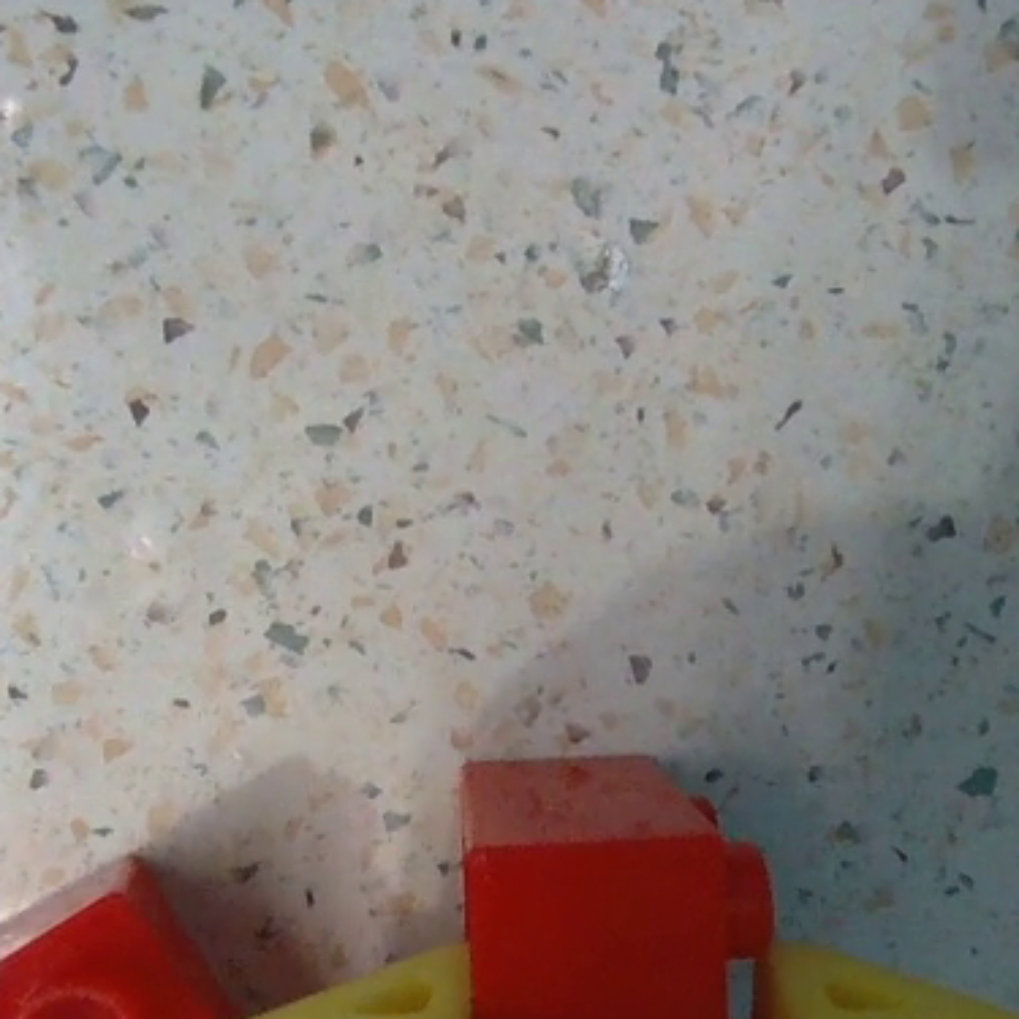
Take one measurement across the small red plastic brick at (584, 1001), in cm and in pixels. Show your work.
Physical size ≈ 1.9 cm
Endpoints: (473, 1004), (725, 998)
Size in the image = √((725 - 473)² + (1004 - 998)²) = 252 px
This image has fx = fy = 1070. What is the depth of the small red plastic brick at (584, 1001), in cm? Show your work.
Depth = focal length × physical size / size in the image = 1070 × 1.9 / 252 = 8.1 cm
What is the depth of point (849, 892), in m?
0.112
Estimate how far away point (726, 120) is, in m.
0.105
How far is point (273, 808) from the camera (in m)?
0.102
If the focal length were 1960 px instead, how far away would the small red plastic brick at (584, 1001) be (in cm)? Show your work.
Depth = focal length × physical size / size in the image = 1960 × 1.9 / 252 = 14.8 cm
